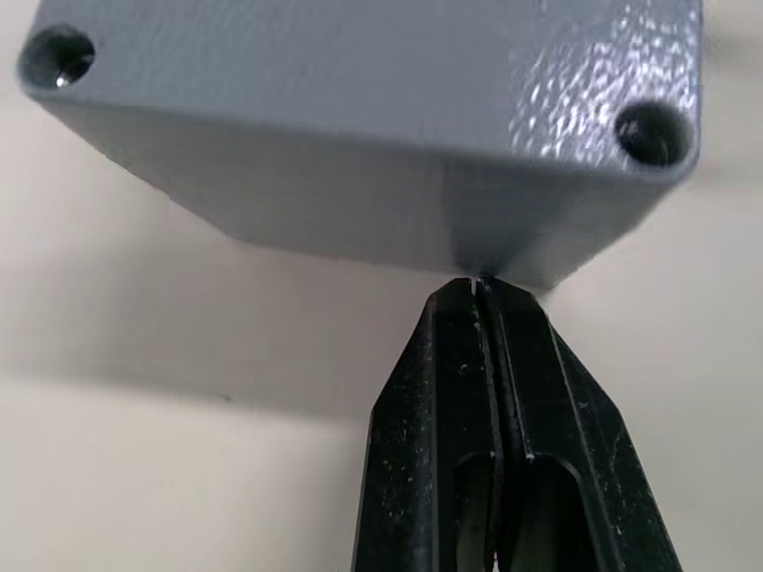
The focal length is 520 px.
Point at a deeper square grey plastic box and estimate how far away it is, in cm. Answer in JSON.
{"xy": [404, 101], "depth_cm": 5.6}
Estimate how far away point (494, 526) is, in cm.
6.2
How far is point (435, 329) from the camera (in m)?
0.073
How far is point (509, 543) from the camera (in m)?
0.063
